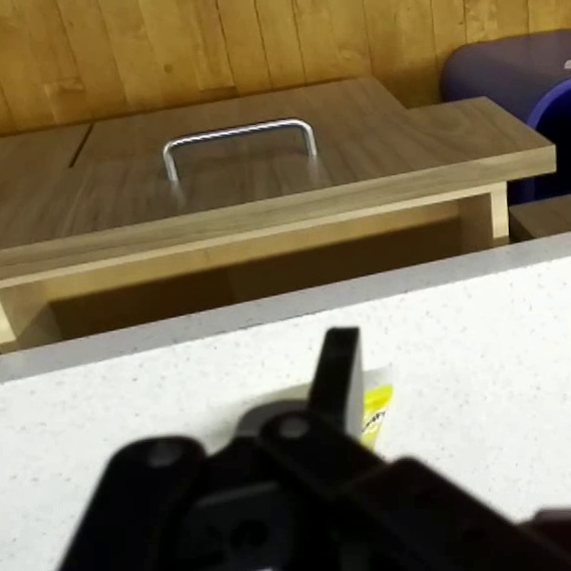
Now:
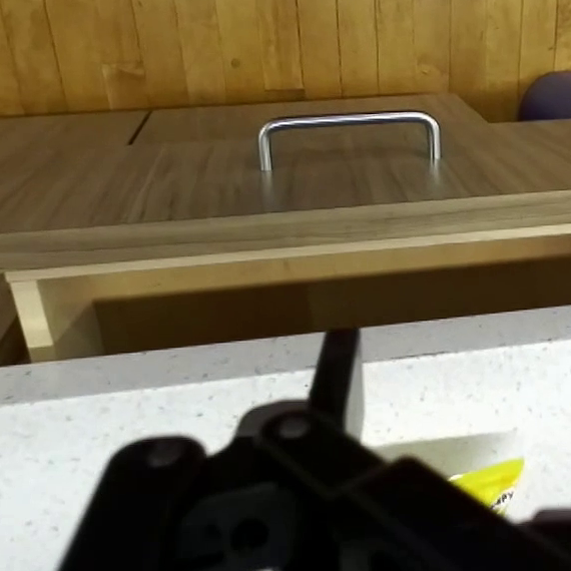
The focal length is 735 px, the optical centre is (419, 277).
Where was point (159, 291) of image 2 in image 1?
[103, 287]
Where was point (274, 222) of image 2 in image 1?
[177, 224]
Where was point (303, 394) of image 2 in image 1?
[213, 354]
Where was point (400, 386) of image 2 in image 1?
[291, 340]
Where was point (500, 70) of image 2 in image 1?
[417, 48]
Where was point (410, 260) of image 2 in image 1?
[311, 239]
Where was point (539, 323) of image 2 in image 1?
[400, 279]
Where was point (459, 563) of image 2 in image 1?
on the gripper
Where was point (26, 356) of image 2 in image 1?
out of view
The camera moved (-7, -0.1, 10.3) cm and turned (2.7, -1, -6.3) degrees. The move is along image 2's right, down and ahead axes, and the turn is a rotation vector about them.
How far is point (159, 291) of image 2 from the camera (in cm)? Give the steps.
Same point in image 1: (103, 287)
Lens distortion: small
Without the rotation = (103, 287) rotated by (-2.7, 1, 6.3) degrees = (117, 288)
Disparity in x = 117 − 159 = -42 px
Pixels from centre = 117 − 419 = -302 px
Depth = (focal length × move right − pixels from centre × move ahead) / disparity = (735 × (-7) − (-302) × 10.3) / (-42) = (-5145 − (-3110.6)) / (-42) = -2034.4 / (-42) = 48.4 cm
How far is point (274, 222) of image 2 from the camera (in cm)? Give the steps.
Same point in image 1: (177, 224)
Lens distortion: small
Without the rotation = (177, 224) rotated by (-2.7, 1, 6.3) degrees = (197, 234)
Disparity in x = 197 − 274 = -77 px
Pixels from centre = 197 − 419 = -222 px
Depth = (focal length × move right − pixels from centre × move ahead) / disparity = (735 × (-7) − (-222) × 10.3) / (-77) = (-5145 − (-2286.6)) / (-77) = -2858.4 / (-77) = 37.1 cm
